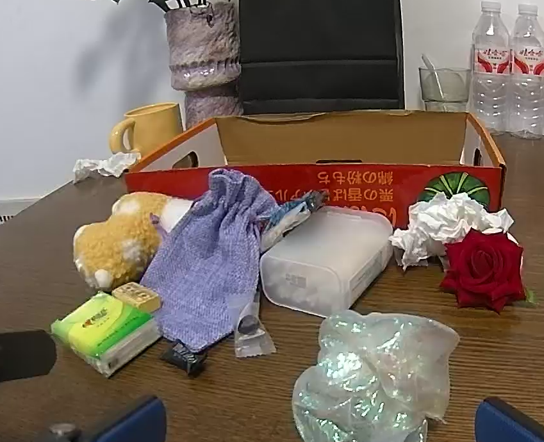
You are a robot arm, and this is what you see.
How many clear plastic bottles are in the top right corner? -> Two bottles
Estimate the true distance between the surface at (491, 70) and the crumpled plastic bag @ (373, 396). No need to be exact. -> 0.66 metres
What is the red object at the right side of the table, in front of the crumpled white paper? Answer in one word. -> Rose
Looking at this photo, what's the depth of the crumpled plastic bag @ (373, 396)? No need to be exact. -> 0.18 metres
What's the distance from my viewpoint to the surface at (145, 259)? No need to be exact. -> 0.37 metres
What's the range from the camera to the surface at (491, 70)? No need to be exact. -> 0.68 metres
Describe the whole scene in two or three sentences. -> A dark wooden table is cluttered with small items, including a purple drawstring pouch, a plush toy, a green tissue packet, a translucent plastic container, a red rose and a crumpled iridescent plastic bag. Behind them sits an open red cardboard box, with a yellow mug, a vase, a glass and plastic bottles further back. A black chair stands behind the table against a pale wall.
